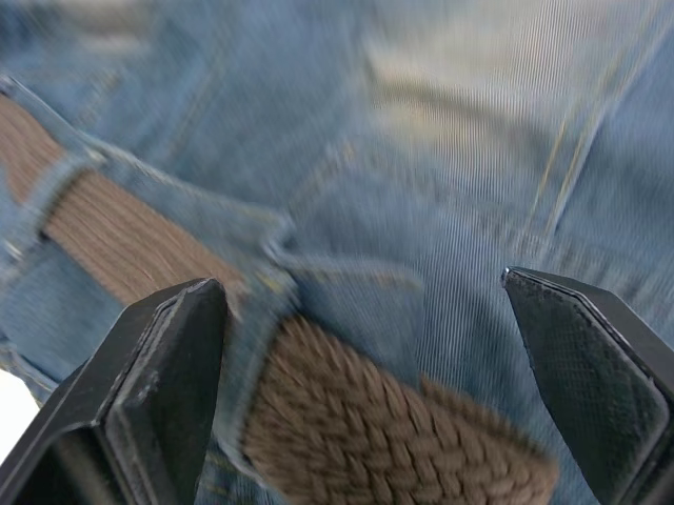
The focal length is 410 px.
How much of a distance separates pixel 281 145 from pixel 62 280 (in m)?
0.096

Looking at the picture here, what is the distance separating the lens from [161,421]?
62 mm

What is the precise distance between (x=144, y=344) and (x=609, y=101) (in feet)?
0.538

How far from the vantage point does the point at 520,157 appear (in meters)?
0.144

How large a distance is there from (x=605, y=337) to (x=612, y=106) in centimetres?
11.3

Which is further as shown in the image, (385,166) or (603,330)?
(385,166)

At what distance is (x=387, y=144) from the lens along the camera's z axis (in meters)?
0.163

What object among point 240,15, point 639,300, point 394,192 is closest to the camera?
point 639,300

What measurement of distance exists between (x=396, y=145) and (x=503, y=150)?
0.130ft

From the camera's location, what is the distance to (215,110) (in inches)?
7.71

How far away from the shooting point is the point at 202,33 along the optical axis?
21.7 cm

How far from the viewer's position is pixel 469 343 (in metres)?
0.116

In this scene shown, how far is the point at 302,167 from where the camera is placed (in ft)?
0.549

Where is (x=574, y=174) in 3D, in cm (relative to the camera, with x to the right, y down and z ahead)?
(8.0, -2.5, 13.6)

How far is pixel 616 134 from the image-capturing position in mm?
137

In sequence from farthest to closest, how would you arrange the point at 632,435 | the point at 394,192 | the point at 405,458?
the point at 394,192, the point at 405,458, the point at 632,435

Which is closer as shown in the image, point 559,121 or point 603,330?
point 603,330

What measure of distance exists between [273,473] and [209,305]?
1.59 inches

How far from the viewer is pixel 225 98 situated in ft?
0.651

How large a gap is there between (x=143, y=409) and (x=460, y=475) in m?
0.067

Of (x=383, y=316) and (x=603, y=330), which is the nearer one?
(x=603, y=330)

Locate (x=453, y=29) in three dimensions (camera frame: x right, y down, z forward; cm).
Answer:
(5.3, -9.9, 18.3)

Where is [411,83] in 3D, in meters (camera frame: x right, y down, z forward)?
(0.033, -0.071, 0.176)
